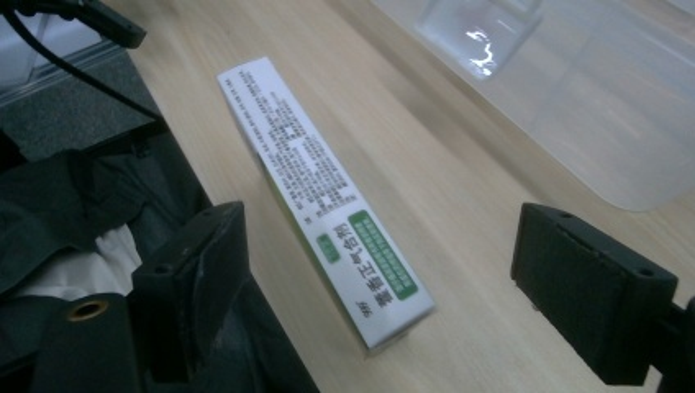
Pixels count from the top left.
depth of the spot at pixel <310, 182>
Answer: 5.5 in
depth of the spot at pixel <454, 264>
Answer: 8.7 in
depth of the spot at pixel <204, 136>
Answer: 10.6 in
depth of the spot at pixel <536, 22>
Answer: 7.7 in
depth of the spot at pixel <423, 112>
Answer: 10.8 in
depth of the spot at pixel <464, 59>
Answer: 8.8 in
